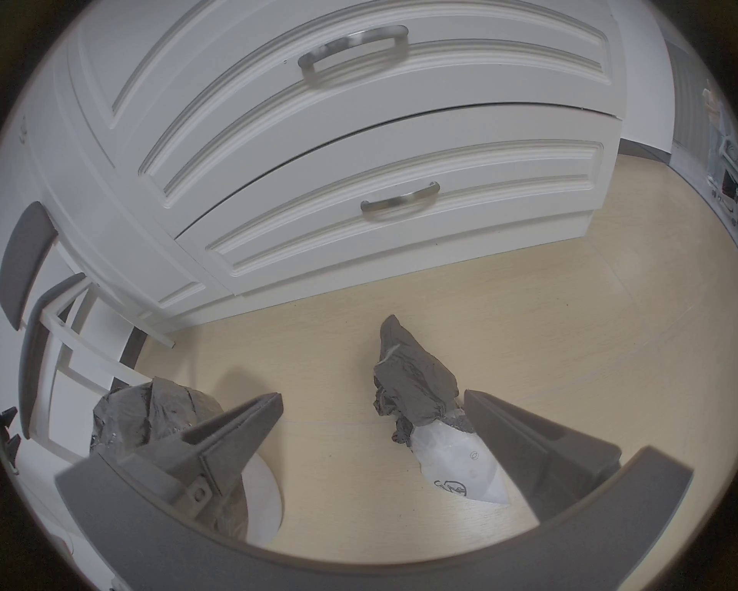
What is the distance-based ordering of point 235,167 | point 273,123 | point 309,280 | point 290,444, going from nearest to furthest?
point 273,123, point 235,167, point 290,444, point 309,280

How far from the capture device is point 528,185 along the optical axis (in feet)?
0.730

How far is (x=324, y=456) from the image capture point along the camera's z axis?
9.44 inches

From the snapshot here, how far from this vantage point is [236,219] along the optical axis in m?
0.263

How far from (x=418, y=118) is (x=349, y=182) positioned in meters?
0.113

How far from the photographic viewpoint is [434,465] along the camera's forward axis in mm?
159

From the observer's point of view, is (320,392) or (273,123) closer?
(273,123)

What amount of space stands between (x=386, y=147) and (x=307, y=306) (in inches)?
13.35

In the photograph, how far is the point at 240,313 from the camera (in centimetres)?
49.0

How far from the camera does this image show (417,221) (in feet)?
0.922

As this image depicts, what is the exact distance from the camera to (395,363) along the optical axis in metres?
0.190

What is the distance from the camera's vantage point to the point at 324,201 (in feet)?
0.841

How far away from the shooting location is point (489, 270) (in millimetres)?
333

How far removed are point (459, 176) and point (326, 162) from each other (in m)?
0.171

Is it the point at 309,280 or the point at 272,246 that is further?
the point at 309,280

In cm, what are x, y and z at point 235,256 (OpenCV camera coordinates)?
(-24.6, -7.4, 32.1)

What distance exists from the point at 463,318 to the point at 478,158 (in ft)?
0.763

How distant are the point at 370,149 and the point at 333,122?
5.3cm

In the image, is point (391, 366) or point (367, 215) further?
point (367, 215)

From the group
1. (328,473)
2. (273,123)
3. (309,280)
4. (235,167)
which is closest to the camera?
(273,123)

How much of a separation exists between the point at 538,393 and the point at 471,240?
0.259m

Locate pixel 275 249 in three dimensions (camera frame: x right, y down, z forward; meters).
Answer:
(-0.162, -0.081, 0.320)

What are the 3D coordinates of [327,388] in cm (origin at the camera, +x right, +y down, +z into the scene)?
(-6.8, 15.0, 30.6)
